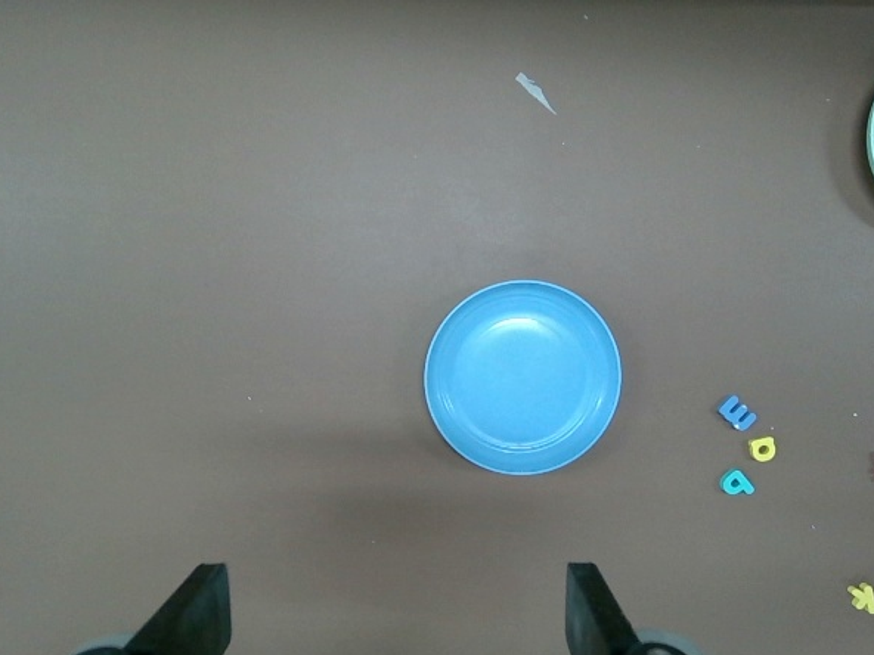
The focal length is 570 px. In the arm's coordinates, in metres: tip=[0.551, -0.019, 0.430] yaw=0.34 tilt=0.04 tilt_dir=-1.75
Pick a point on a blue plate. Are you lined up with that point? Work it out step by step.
Blue plate: at (524, 365)
Spot straight below the gripper: (433, 373)
Gap right in the picture ≈ 0.094 m
Gap up in the picture ≈ 0.004 m
Picture right, in the arm's axes = (cos(yaw), sin(yaw)) = (cos(0.34), sin(0.34)) = (0.943, 0.333)
Picture up, in the arm's axes = (-sin(yaw), cos(yaw)) = (-0.333, 0.943)
Move = gap right × picture right + gap up × picture up = 0.094 × (0.943, 0.333) + 0.004 × (-0.333, 0.943) = (0.087, 0.035) m
Goal = tip + move = (0.551, -0.019) + (0.087, 0.035) = (0.638, 0.016) m
Distance to move = √(0.087² + 0.035²) = 0.094 m
Lined up (within 0.02 m)? 0.094 ≥ 0.02, so no
